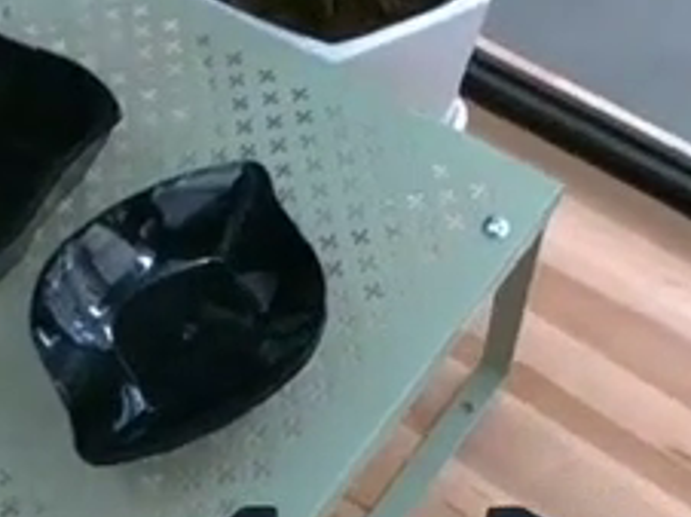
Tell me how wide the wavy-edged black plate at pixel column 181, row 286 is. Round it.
That'd be about 9 centimeters.
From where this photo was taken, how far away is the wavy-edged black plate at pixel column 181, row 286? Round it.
The camera is 31 centimeters from the wavy-edged black plate at pixel column 181, row 286.
